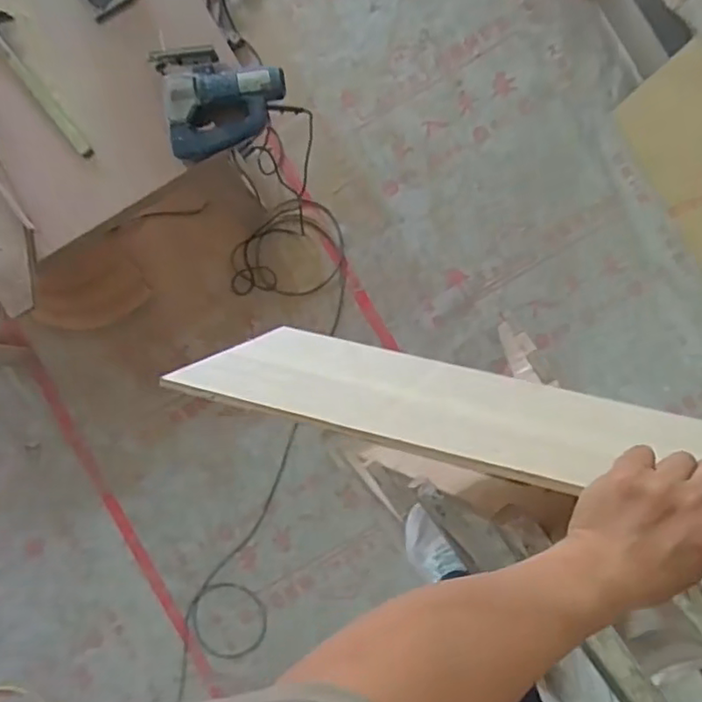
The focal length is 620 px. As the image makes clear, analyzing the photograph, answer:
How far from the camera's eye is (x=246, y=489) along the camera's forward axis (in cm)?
197.4

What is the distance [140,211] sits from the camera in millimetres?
1906

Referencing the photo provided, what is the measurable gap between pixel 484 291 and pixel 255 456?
89.4 centimetres

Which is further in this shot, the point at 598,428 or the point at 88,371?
the point at 88,371

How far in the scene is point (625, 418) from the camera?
2.025ft

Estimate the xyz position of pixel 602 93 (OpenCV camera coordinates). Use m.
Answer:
(0.759, -0.778, 1.865)

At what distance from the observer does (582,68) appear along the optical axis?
187.5cm

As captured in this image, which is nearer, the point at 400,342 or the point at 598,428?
the point at 598,428

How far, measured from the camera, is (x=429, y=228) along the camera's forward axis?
197.1 cm

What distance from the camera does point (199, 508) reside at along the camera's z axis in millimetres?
1974

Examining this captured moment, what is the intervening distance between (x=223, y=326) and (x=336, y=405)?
5.010 ft

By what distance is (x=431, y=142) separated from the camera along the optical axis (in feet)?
6.42

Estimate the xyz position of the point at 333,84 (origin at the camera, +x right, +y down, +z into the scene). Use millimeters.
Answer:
(-54, -851, 1972)

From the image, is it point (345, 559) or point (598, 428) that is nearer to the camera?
point (598, 428)

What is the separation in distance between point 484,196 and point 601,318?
526 millimetres

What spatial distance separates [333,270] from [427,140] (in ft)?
1.66

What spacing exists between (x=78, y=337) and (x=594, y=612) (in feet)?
6.22

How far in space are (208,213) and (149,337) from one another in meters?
0.45

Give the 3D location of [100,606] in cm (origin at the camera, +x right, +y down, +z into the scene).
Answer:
(-79.8, 81.2, 196.6)

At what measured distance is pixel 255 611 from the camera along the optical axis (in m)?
1.96

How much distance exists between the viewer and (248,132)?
1276 millimetres
